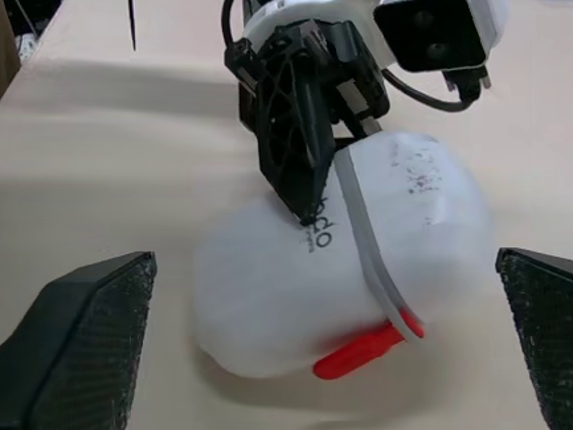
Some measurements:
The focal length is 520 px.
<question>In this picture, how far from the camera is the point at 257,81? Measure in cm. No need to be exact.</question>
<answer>22</answer>
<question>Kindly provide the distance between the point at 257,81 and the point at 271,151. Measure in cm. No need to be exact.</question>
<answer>4</answer>
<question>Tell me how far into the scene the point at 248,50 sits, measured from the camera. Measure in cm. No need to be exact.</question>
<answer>23</answer>
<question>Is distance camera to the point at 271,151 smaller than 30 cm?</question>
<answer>yes</answer>
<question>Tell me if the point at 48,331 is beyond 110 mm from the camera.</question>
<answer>no</answer>
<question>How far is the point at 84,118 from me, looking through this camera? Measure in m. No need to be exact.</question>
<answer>0.34</answer>
